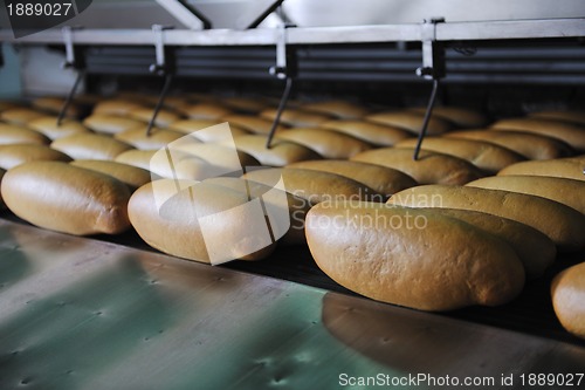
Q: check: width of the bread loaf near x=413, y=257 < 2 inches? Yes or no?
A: No.
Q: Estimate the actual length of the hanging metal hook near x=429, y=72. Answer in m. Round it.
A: I'd put the hanging metal hook near x=429, y=72 at 0.20 meters.
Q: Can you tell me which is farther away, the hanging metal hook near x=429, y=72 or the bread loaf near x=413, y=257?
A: The hanging metal hook, I'd say.
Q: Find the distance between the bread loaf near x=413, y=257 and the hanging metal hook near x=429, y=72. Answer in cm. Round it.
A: It's about 49 centimeters.
